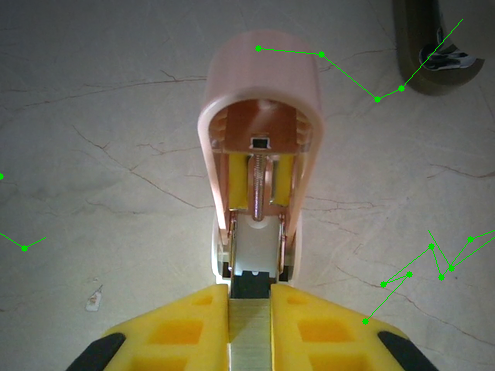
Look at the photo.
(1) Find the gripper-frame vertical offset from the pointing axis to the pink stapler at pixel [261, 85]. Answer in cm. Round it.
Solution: up: 7
